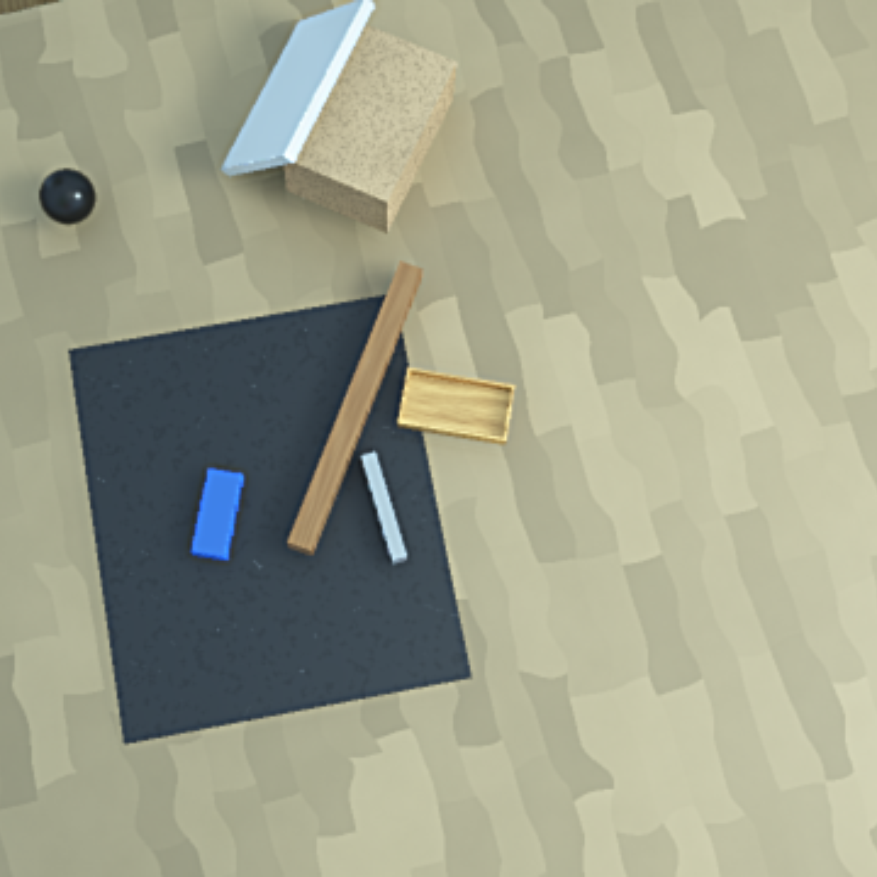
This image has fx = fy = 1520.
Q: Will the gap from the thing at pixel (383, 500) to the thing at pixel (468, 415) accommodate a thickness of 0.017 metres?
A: Yes.
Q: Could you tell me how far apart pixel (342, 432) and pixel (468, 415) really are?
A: 0.099 metres.
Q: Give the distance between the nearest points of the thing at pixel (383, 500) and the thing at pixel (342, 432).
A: 0.008 metres.
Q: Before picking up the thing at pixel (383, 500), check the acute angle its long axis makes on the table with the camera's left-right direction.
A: 73 degrees.
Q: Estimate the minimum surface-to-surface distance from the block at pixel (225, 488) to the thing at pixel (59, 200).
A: 0.221 metres.
